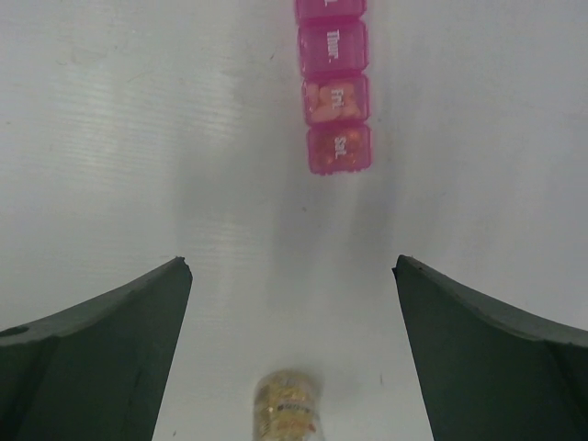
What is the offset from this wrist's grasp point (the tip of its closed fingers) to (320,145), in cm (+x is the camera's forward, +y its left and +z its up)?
(6.7, -1.7, 6.6)

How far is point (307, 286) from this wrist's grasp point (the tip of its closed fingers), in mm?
117

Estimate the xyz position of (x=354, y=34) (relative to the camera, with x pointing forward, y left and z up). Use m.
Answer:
(0.202, -0.034, 0.108)

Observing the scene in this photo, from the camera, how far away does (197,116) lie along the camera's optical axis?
22.4 cm

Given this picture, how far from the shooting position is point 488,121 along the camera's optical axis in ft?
0.80

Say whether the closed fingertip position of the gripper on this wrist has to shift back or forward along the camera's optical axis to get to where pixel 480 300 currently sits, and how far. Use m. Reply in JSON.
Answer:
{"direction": "back", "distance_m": 0.052}

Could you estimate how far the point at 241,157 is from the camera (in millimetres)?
233

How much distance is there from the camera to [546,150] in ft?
0.83

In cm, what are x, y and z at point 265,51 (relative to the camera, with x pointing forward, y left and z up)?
(21.7, 1.8, 10.6)

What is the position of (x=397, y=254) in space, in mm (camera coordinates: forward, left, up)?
(263, -75, -22)

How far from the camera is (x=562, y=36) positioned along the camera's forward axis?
0.23 m

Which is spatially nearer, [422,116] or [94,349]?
[94,349]

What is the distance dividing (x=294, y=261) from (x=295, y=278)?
0.01 metres

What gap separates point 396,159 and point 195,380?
223 mm

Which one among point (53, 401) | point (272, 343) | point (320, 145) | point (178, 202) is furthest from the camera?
point (272, 343)

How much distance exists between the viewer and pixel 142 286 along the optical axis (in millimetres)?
110

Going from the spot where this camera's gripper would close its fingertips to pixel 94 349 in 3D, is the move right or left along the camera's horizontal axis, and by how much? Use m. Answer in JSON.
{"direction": "left", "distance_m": 0.044}

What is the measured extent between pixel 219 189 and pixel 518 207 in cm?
21.7

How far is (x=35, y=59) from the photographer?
20.6cm

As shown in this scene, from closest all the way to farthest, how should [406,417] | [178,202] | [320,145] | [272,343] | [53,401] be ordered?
[53,401] < [320,145] < [178,202] < [272,343] < [406,417]

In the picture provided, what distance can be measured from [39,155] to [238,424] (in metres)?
0.24

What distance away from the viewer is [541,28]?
0.754 feet

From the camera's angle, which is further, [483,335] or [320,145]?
[320,145]

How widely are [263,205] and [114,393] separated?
0.17 m

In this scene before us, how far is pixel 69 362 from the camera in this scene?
0.07 metres

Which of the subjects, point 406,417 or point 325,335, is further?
point 406,417

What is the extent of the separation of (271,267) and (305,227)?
3.8 centimetres
